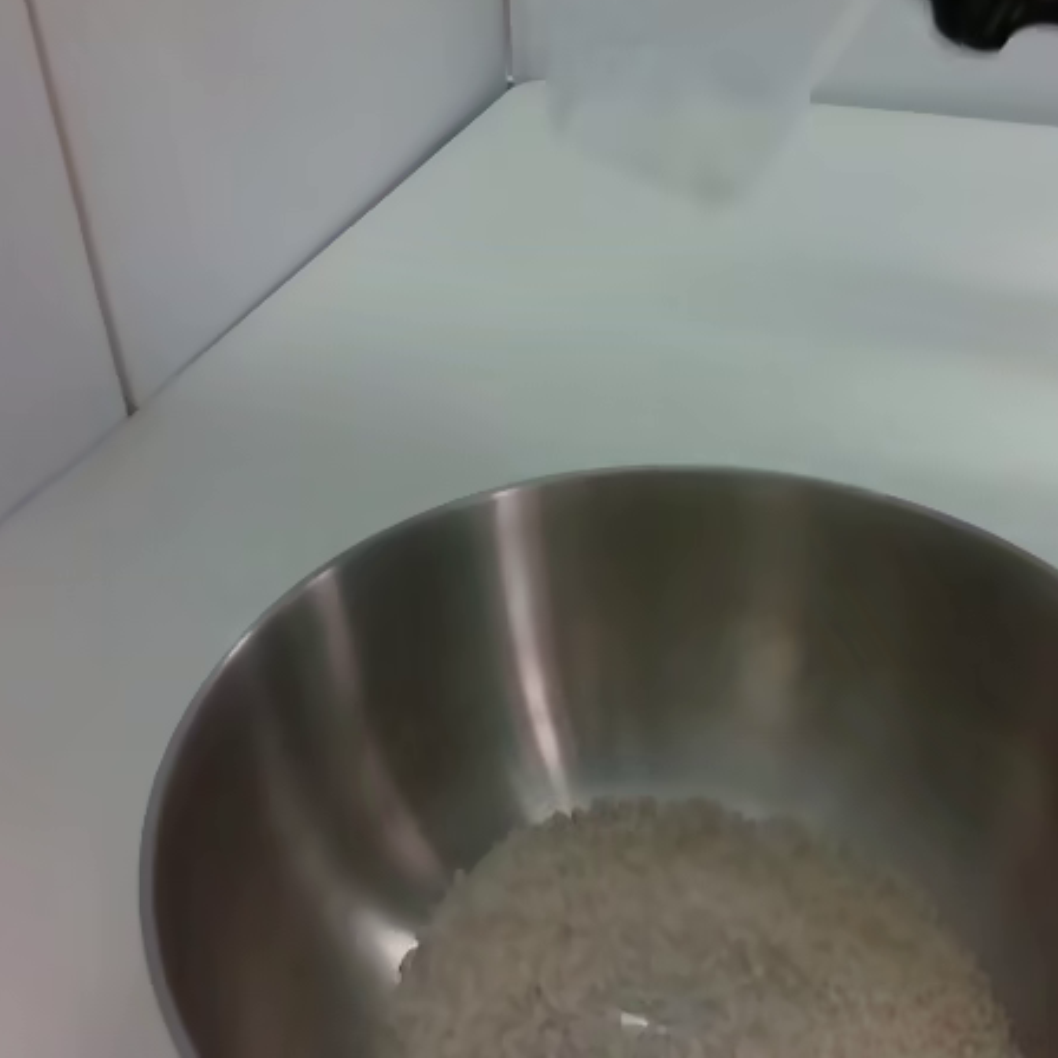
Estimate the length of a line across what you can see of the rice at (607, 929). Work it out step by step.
Physical span: about 12.7 cm
Endpoints: (426, 929), (943, 929)
Apparent span = 943 - 426 = 517 px
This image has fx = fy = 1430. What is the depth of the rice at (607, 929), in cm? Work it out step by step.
Depth = focal length * physical span / apparent span = 1430 * 12.7 / 517 = 35.1 cm
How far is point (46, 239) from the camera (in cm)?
52.0
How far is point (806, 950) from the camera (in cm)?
35.5
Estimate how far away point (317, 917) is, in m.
0.343
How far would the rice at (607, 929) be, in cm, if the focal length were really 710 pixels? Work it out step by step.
Depth = focal length * physical span / apparent span = 710 * 12.7 / 517 = 17.4 cm
